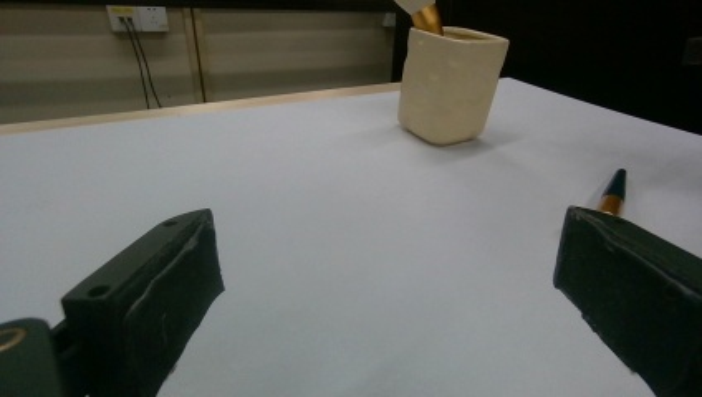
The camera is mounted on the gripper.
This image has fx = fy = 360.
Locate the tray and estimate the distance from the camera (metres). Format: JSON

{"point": null, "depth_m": null}

Camera distance of the cup at (451, 83)? Measure in metres. Format: JSON

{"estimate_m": 0.349}

